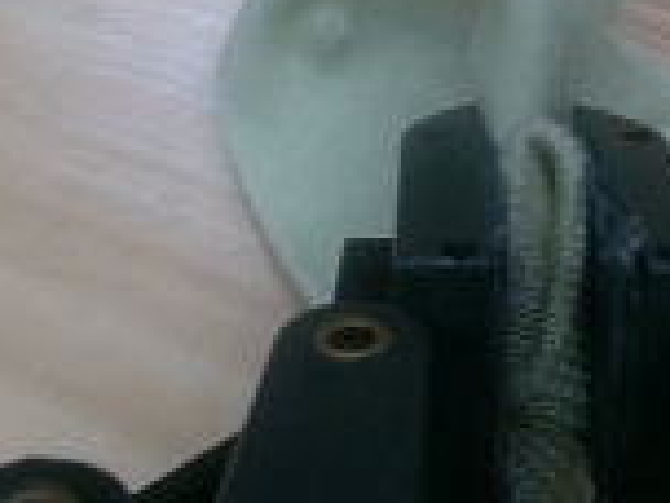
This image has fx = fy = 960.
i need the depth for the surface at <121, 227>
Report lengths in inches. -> Seen from the camera, the surface at <121, 227> lies at a depth of 5.1 in.
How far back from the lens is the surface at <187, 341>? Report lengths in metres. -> Seen from the camera, the surface at <187, 341> lies at a depth of 0.124 m.
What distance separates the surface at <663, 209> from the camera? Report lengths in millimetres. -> From where the picture was taken, the surface at <663, 209> is about 78 mm away.
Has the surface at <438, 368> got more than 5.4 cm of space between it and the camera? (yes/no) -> Yes.
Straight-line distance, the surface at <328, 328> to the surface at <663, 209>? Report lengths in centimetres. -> The surface at <328, 328> and the surface at <663, 209> sit about 3.0 cm from each other.
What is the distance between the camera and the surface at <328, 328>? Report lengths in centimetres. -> The estimated depth of the surface at <328, 328> from the camera is 7.2 cm.
